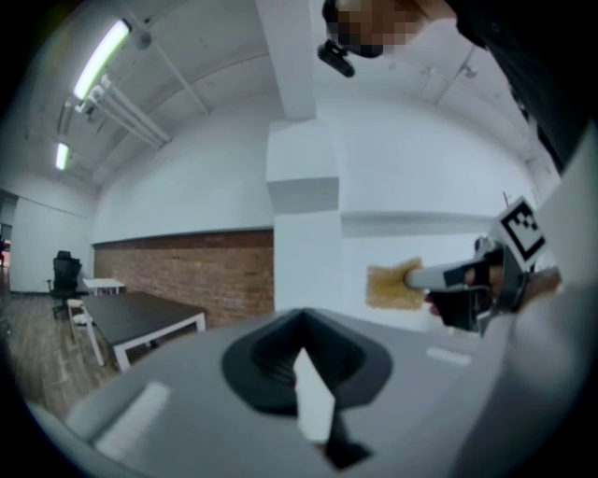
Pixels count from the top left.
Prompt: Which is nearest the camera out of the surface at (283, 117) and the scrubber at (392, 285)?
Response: the scrubber at (392, 285)

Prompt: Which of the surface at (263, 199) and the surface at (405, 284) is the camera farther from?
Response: the surface at (263, 199)

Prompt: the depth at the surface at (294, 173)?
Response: 71.7 centimeters

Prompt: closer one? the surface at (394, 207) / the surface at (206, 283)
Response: the surface at (394, 207)

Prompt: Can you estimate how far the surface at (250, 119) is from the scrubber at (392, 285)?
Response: 168.9 centimeters

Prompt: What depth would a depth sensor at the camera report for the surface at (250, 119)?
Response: 111.1 centimeters

